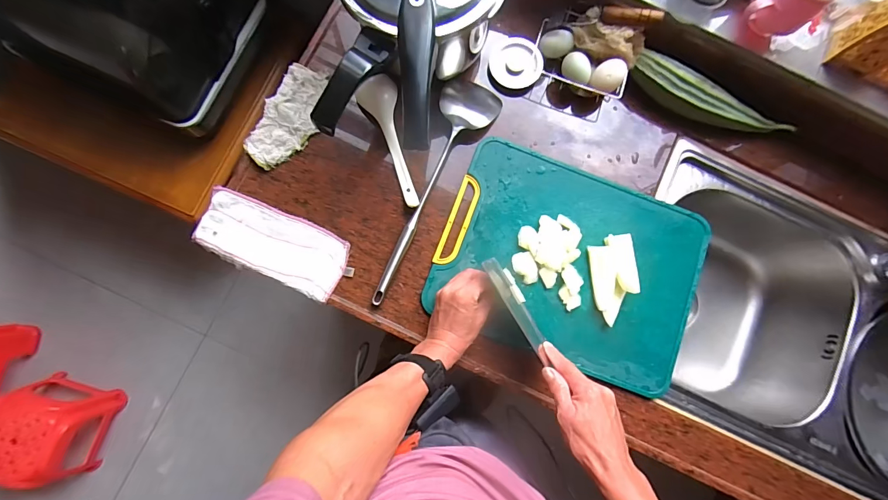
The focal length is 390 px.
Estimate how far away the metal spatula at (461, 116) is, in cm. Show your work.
Edges: (500, 98), (372, 302)
Real span across the view ~ 36.8 cm
Span in the image = sqrt((500 - 372)**2 + (302 - 98)**2) = 241 px
Depth = focal length * real span / span in the image = 390 * 36.8 / 241 = 59.6 cm
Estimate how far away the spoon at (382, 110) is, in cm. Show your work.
Edges: (360, 84), (418, 204)
Real span across the view ~ 20.5 cm
Span in the image = sqrt((418 - 360)**2 + (204 - 84)**2) = 133 px
Depth = focal length * real span / span in the image = 390 * 20.5 / 133 = 60.1 cm
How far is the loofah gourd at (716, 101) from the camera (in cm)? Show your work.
Edges: (643, 48), (794, 131)
Real span across the view ~ 27.4 cm
Span in the image = sqrt((794 - 643)**2 + (131 - 48)**2) = 172 px
Depth = focal length * real span / span in the image = 390 * 27.4 / 172 = 62.1 cm
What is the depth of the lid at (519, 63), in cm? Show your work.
Edges: (487, 63), (543, 63)
Real span across the view ~ 9.1 cm
Span in the image = 543 - 487 = 56 px
Depth = focal length * real span / span in the image = 390 * 9.1 / 56 = 63.4 cm
